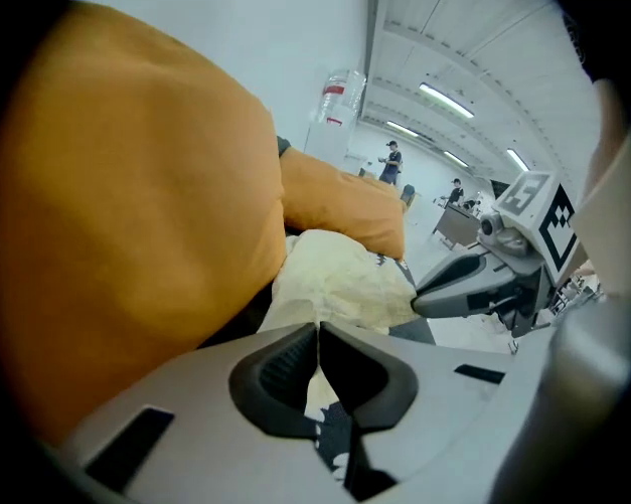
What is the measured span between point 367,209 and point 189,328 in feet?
1.597

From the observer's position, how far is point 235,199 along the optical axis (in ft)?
0.475

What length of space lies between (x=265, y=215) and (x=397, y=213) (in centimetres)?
47.7

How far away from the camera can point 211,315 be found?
13.1 centimetres

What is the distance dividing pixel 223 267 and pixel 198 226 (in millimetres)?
48

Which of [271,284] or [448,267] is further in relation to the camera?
[271,284]

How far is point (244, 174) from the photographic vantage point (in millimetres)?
153

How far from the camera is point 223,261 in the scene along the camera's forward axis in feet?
0.452

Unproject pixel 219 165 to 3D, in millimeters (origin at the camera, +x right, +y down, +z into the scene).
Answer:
(-92, -83, 120)

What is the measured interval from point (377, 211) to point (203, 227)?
1.556 feet

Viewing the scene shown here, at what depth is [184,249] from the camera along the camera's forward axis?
97 mm

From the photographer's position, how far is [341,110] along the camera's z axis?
84.9 centimetres

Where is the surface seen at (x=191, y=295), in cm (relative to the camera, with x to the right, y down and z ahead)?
(-10.4, 3.7, 10.5)

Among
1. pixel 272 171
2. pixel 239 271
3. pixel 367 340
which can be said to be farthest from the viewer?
pixel 272 171

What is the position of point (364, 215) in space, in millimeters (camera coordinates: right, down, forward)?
(150, -111, 444)

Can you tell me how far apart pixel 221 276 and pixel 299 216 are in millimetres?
300

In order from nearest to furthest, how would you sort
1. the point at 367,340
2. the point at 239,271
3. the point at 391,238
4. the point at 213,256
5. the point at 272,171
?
1. the point at 367,340
2. the point at 213,256
3. the point at 239,271
4. the point at 272,171
5. the point at 391,238

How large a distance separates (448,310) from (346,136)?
1172mm

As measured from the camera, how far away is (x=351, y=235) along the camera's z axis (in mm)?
445

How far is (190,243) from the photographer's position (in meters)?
0.102

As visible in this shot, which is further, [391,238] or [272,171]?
[391,238]

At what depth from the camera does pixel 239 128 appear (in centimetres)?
13.8

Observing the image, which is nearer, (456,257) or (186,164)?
(186,164)
